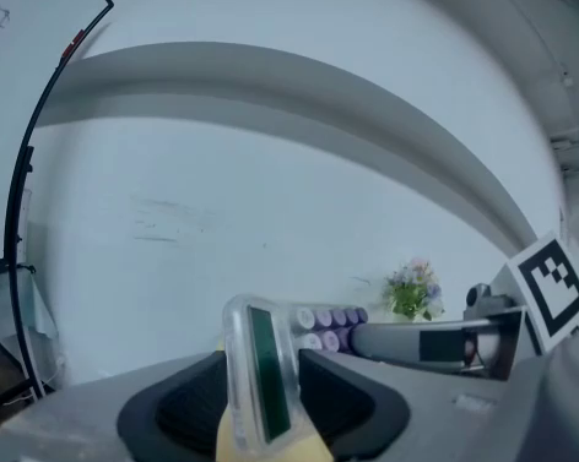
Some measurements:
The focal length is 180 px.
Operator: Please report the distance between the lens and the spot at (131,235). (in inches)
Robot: Its depth is about 15.9 in.
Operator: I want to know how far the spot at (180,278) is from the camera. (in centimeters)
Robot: 42.7 cm.
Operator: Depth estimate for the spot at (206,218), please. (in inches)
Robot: Close to 17.8 in.
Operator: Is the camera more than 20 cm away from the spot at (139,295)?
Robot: yes
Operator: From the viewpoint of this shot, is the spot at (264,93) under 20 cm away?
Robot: no
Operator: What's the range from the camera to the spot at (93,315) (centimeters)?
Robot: About 34.9 cm.
